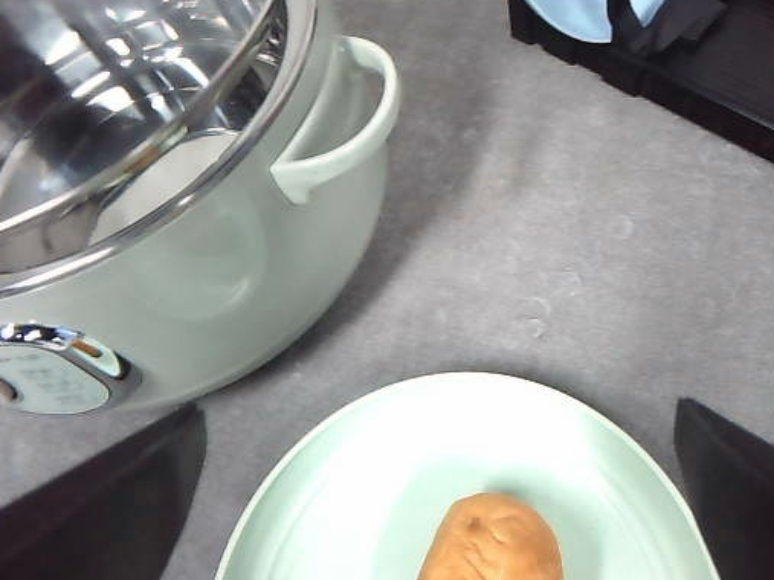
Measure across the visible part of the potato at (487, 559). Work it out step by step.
True size: about 5.0 cm
Edges: (425, 559), (561, 559)
Apparent size = 561 - 425 = 136 px
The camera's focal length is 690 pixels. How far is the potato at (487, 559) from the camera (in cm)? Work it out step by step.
Depth = focal length * true size / apparent size = 690 * 5.0 / 136 = 25.4 cm
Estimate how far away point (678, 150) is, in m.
0.39
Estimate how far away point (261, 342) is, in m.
0.32
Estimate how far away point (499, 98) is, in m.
0.43
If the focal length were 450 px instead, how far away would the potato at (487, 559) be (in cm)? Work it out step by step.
Depth = focal length * true size / apparent size = 450 * 5.0 / 136 = 16.5 cm
